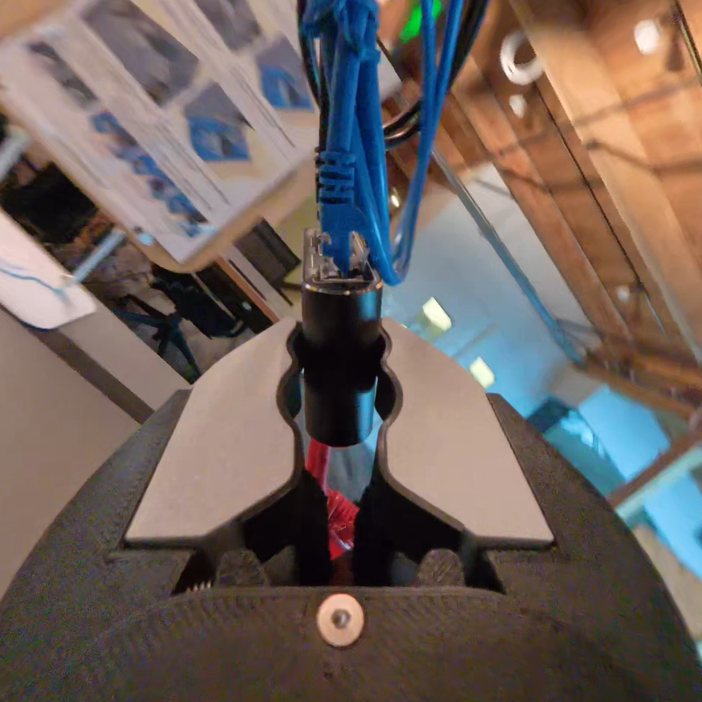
Distance of the small black switch at (341,387) from camera < 0.3 m?
Answer:
Yes
How far is it from pixel (284,142) over to the small black switch at (341,387) (meters)? Round it.
Answer:
Approximately 0.51 m
Say whether pixel (369,366) is located less than 0.2 m from the camera that shot this.
Answer:
Yes
pixel (356,341) or pixel (473,517) nearer to camera
Answer:
Pixel (473,517)
Depth reading at pixel (448,203) (meters)? Round it.
Answer:
Approximately 4.74 m
i need the depth for pixel (352,341)
(Unit: meters) Round it.
Answer:
Approximately 0.11 m
